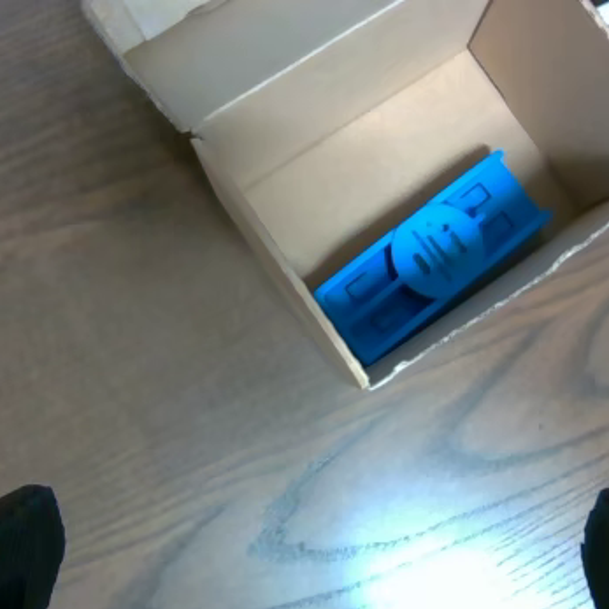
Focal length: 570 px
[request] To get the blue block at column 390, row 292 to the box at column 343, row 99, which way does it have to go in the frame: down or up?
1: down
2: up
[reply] 2
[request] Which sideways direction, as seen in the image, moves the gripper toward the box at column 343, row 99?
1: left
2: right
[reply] 2
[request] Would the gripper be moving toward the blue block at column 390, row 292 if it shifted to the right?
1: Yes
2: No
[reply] 1
